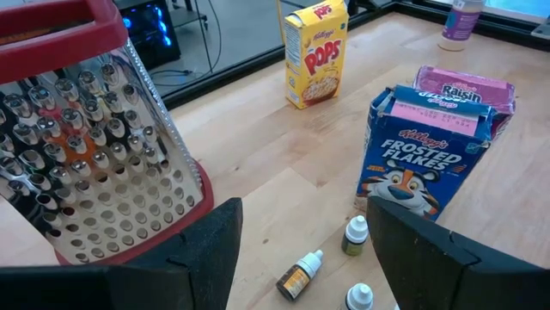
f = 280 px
Ranked by vertical place in the image, with rank 1 nearest the top edge, which of the small bottle at pixel x=298, y=275 or the grater has the higher-numbered rank?
A. the small bottle B. the grater
Answer: A
Cutting the photo along a vertical line between the grater and the small bottle at pixel x=298, y=275, which half, left or right, would the small bottle at pixel x=298, y=275 end up in?
A. right B. left
Answer: A
If the photo were cut vertically halfway between the small bottle at pixel x=298, y=275 and the grater, would the grater be on the left or right piece?
A. right B. left
Answer: B
In standard image coordinates, where y grows downward, which of the grater or the small bottle at pixel x=298, y=275 has the smaller y value?
A. the grater B. the small bottle
Answer: A
